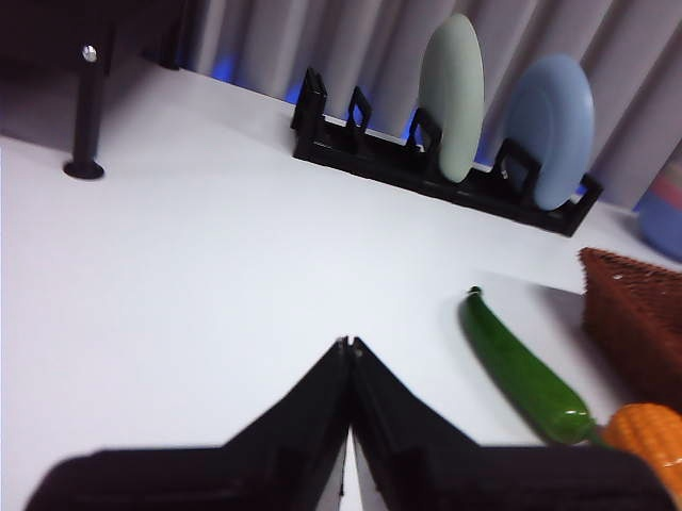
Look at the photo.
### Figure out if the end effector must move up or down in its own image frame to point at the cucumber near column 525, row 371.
down

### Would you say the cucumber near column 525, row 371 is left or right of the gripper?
right

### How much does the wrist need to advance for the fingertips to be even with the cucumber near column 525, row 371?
~15.9 centimeters

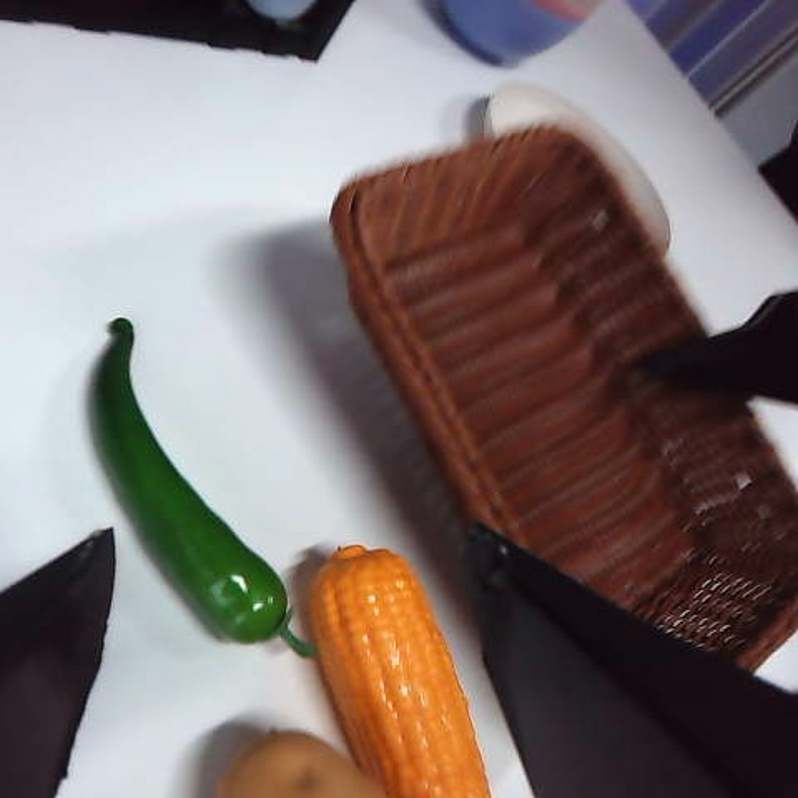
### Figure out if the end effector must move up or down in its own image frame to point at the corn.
down

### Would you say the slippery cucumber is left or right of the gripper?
left

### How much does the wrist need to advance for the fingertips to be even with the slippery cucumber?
~16.6 centimeters

